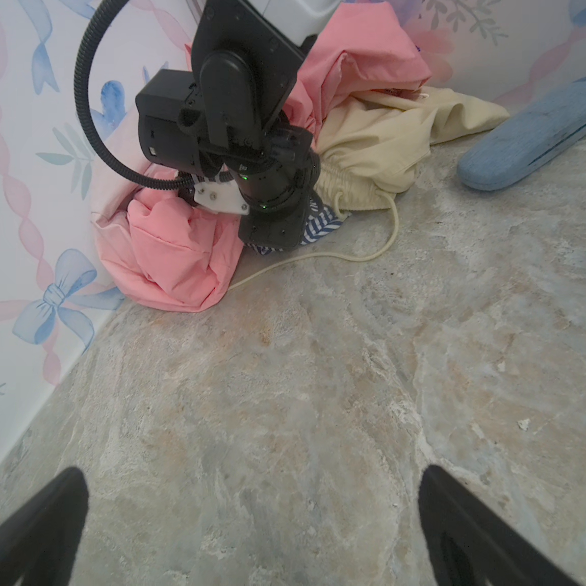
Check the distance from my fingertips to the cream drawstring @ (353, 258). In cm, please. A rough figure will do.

33 cm

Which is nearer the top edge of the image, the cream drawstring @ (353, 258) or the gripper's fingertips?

the cream drawstring @ (353, 258)

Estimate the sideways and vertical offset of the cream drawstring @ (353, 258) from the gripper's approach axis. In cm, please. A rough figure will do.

right: 12 cm / down: 6 cm

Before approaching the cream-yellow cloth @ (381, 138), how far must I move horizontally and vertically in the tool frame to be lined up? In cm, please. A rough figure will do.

right: 15 cm / up: 5 cm

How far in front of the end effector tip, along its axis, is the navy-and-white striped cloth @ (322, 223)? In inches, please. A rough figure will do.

14 in

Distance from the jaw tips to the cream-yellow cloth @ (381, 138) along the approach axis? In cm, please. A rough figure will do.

35 cm

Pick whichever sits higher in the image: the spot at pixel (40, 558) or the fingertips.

the fingertips

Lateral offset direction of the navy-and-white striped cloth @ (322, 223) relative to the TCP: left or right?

right

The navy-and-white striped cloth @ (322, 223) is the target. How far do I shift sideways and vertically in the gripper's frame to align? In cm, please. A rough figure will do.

right: 9 cm / down: 4 cm

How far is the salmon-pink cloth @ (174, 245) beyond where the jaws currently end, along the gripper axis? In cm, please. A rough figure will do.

29 cm

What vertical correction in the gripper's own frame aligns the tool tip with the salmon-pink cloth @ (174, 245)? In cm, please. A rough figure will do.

down: 4 cm

